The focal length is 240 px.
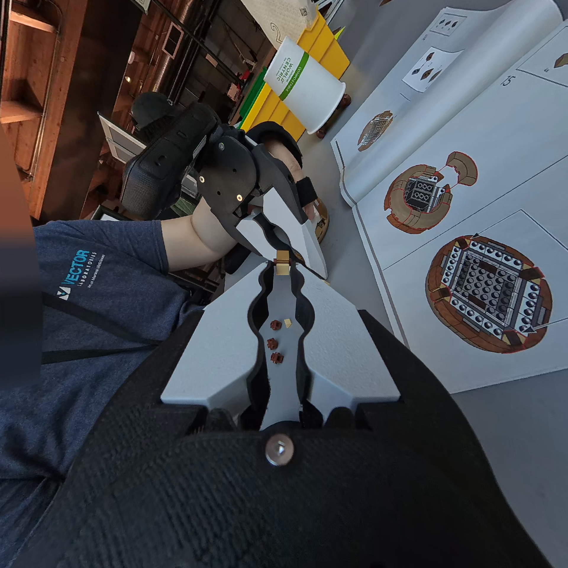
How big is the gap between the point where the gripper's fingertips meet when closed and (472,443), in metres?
0.119

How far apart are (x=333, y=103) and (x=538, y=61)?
0.275 m

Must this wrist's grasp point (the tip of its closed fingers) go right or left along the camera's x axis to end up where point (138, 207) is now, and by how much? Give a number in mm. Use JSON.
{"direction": "left", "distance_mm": 95}

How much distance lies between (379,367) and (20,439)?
15.48 inches

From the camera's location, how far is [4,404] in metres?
0.262

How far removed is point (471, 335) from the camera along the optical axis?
0.127 meters

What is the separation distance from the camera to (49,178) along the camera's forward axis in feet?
14.547

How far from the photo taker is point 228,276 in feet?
1.757

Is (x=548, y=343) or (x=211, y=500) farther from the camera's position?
(x=548, y=343)

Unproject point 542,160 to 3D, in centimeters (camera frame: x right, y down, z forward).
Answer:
(14.5, -6.9, 13.4)

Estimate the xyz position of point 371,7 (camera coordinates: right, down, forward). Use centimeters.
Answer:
(18.6, -59.1, 50.9)

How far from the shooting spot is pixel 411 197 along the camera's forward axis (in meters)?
0.199

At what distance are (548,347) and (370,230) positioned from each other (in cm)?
14.6

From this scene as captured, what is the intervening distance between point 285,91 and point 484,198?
13.99 inches

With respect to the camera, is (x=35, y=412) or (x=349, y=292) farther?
(x=35, y=412)

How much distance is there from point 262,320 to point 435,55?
34.2cm

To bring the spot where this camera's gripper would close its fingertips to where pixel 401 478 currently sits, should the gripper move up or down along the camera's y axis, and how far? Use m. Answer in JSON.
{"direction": "down", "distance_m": 0.051}

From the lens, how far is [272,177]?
19.9 cm

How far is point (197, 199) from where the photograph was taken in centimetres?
90.6

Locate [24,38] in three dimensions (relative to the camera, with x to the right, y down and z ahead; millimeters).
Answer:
(-3581, -3397, 3295)

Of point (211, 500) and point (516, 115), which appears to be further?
point (516, 115)

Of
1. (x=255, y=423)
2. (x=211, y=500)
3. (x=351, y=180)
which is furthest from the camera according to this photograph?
(x=351, y=180)

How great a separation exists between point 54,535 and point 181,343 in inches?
1.81

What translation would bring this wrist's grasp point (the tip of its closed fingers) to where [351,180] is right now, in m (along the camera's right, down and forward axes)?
(0.075, -0.100, 0.106)

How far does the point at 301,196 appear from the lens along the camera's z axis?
222 millimetres

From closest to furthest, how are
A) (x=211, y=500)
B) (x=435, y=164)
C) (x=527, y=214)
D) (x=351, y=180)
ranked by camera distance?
(x=211, y=500)
(x=527, y=214)
(x=435, y=164)
(x=351, y=180)

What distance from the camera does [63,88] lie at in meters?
3.701
